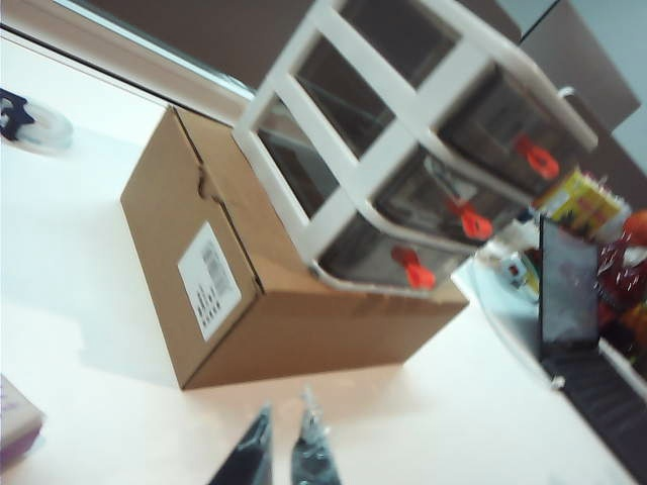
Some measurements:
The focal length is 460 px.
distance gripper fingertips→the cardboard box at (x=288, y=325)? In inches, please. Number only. 7.1
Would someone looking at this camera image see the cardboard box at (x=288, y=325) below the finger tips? no
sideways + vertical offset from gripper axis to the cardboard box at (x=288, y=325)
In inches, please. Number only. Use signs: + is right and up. -0.7, -3.8
